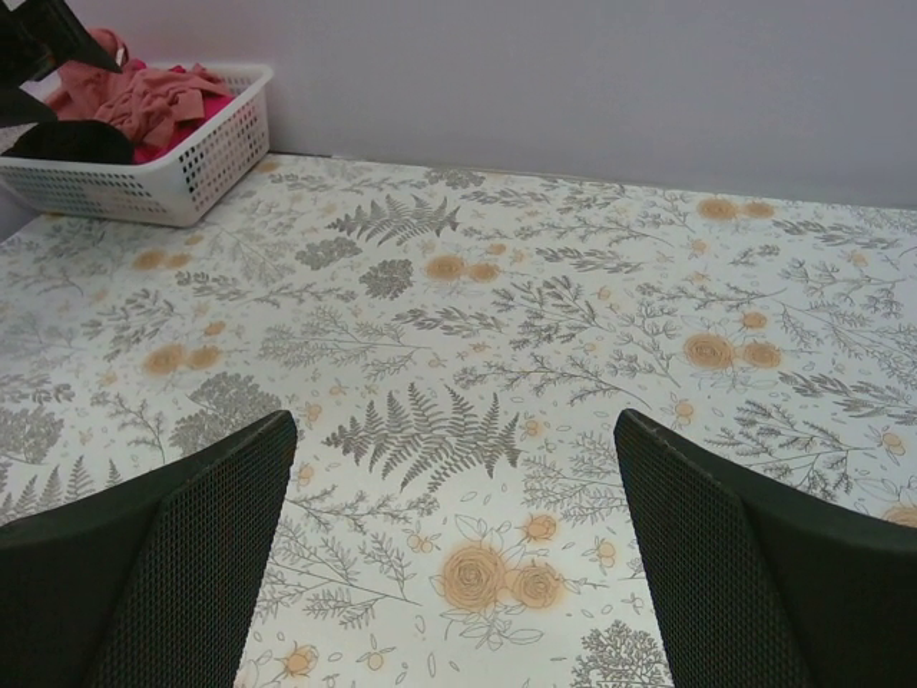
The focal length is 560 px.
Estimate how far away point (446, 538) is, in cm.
38.5
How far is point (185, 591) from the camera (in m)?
0.091
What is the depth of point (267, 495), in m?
0.127
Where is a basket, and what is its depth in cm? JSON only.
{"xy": [169, 192], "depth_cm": 62.5}
